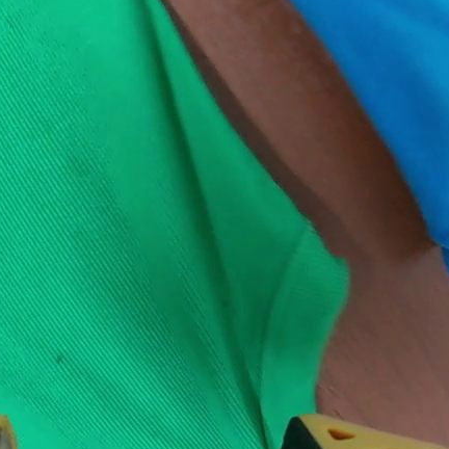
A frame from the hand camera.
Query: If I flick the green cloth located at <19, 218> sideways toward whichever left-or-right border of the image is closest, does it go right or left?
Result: left
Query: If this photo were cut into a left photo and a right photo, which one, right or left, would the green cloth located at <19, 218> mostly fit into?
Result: left
